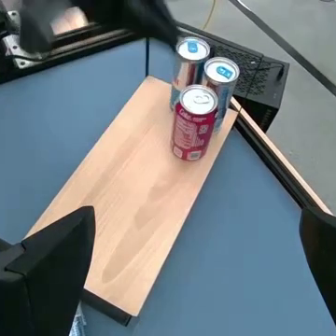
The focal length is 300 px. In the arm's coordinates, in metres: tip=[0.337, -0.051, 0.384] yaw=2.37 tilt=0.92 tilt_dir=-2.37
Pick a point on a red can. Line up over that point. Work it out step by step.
Red can: pixel (193, 123)
Going straight down, the gripper lands at: (168, 322)
Offset right in the picture ≈ 0.029 m
Offset up in the picture ≈ 0.244 m
Picture right, in the arm's axes = (cos(yaw), sin(yaw)) = (cos(2.37), sin(2.37)) = (-0.717, 0.697)
Picture up, in the arm's axes = (-sin(yaw), cos(yaw)) = (-0.697, -0.717)
Move = offset right × picture right + offset up × picture up = 0.029 × (-0.717, 0.697) + 0.244 × (-0.697, -0.717) = (-0.191, -0.155) m
Goal = tip + move = (0.337, -0.051) + (-0.191, -0.155) = (0.146, -0.206) m
Length of the move = √((-0.191)² + (-0.155)²) = 0.246 m
Lined up to begin with (within 0.02 m)? 0.246 ≥ 0.02, so no
